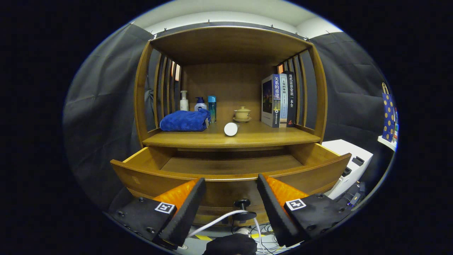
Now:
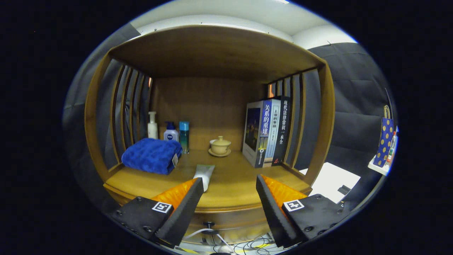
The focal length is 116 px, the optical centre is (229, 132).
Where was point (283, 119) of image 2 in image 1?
[291, 88]
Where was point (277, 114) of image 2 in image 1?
[285, 84]
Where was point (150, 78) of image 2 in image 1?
[179, 65]
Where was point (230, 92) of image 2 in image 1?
[247, 73]
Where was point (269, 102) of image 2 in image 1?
[277, 75]
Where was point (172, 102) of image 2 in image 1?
[199, 83]
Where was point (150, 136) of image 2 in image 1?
[182, 109]
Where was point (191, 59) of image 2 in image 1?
[215, 48]
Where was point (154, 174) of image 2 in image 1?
[190, 131]
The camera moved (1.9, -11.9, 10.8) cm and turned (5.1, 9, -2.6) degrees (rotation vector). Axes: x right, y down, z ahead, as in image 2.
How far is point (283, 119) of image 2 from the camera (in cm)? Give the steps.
In image 1: (291, 88)
Lens distortion: too large to triangulate
Depth by eye ≈ 36.5 cm
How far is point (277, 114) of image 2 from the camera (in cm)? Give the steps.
In image 1: (285, 84)
Lens distortion: too large to triangulate
Depth by eye ≈ 35.8 cm
